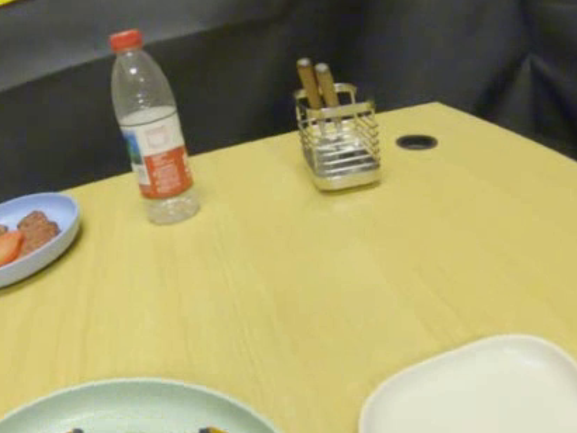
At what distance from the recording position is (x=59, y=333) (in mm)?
321

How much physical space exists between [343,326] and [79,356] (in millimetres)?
195

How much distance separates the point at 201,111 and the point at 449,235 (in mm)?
538

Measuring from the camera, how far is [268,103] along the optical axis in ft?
2.686

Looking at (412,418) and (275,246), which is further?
(275,246)

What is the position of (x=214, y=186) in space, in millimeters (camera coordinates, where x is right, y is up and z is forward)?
(-95, 45, 575)

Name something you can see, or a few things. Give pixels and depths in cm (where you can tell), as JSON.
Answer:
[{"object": "round blue plate", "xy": [6, 242], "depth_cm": 43.1}, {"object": "wire holder", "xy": [339, 137]}, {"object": "clear plastic bottle", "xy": [153, 130]}, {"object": "light wooden table", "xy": [308, 284], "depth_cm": 35.7}, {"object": "round pale green plate", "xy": [97, 406], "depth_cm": 22.3}]

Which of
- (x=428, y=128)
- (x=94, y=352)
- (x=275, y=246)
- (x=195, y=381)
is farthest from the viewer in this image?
(x=428, y=128)

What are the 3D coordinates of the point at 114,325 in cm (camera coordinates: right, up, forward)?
(-13.4, -10.0, 32.9)

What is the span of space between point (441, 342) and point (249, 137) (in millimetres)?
638

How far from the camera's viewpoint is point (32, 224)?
19.34 inches

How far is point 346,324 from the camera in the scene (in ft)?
1.007

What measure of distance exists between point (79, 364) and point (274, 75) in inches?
26.63

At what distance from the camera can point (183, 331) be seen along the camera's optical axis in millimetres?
318

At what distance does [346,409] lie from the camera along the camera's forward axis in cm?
23.6

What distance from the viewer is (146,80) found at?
0.418 metres

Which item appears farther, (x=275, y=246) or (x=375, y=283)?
(x=275, y=246)

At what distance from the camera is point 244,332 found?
1.019 ft
